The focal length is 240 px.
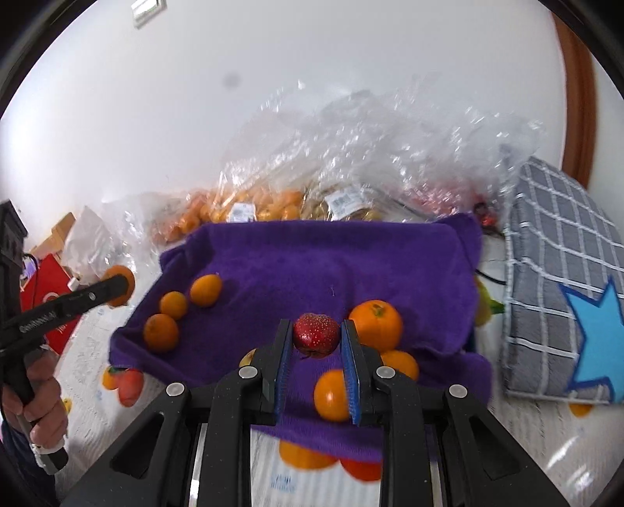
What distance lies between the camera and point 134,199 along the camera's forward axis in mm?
300

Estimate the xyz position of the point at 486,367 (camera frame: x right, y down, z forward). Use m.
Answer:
(0.109, 0.066, 0.115)

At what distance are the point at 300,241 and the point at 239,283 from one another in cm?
8.7

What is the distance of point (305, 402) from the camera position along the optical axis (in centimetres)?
15.5

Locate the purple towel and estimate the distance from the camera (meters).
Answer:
[312, 265], 0.263 meters

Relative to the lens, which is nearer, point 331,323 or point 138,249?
point 331,323

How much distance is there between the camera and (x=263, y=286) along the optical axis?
25.4cm

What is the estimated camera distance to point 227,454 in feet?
0.137

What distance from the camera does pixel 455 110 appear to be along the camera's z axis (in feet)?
0.581

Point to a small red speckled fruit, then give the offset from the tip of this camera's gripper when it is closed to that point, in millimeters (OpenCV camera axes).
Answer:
(316, 334), offset (-2, -4, -20)

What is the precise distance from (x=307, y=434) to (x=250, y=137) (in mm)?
387

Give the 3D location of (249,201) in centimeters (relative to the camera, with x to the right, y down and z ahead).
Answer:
(-10.6, -9.9, 35.3)

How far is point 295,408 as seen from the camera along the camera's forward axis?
15.3 cm

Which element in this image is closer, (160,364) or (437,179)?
(160,364)

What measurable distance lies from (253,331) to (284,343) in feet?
0.415

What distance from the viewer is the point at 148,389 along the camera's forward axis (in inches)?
7.00

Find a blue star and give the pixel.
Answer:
(565,288)

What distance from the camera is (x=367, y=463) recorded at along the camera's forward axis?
0.384 ft

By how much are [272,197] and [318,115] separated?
149 mm

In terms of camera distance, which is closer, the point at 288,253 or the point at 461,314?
the point at 461,314
